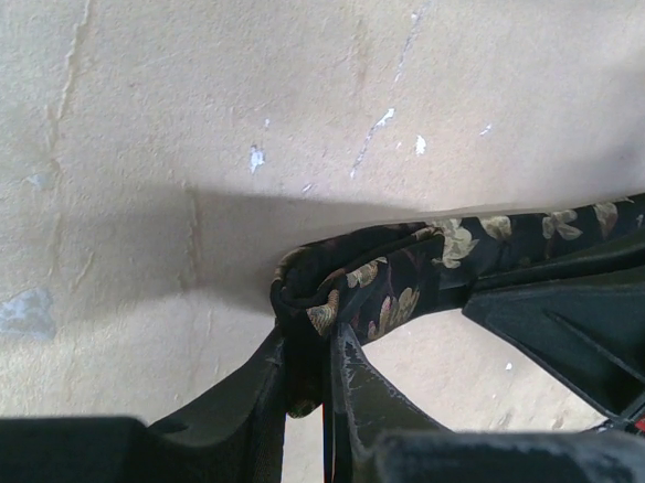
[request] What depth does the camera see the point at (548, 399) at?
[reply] 32.5 cm from the camera.
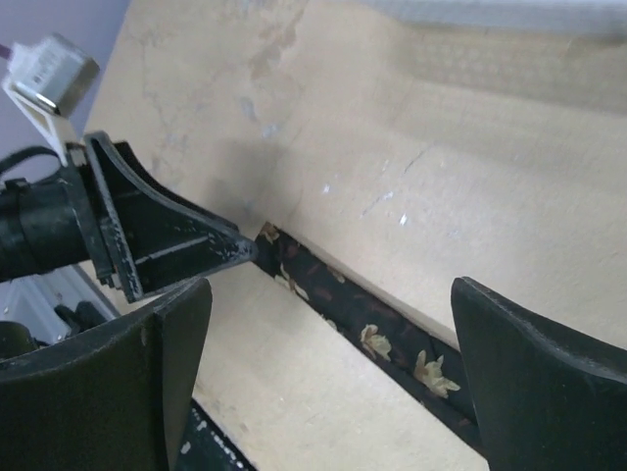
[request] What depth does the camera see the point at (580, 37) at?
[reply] 24.1 cm from the camera.
